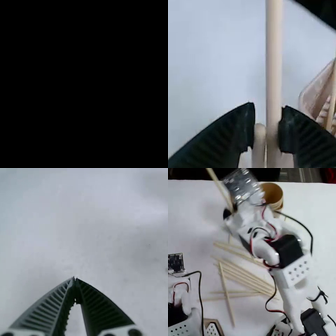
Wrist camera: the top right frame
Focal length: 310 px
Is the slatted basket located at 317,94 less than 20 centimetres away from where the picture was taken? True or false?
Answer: False
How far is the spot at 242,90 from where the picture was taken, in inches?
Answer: 17.8 inches
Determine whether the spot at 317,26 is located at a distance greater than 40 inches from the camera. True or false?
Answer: False
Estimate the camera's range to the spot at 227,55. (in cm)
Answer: 48.8 centimetres
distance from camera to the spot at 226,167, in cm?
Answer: 9.9 centimetres
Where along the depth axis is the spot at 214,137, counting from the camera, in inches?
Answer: 4.4 inches
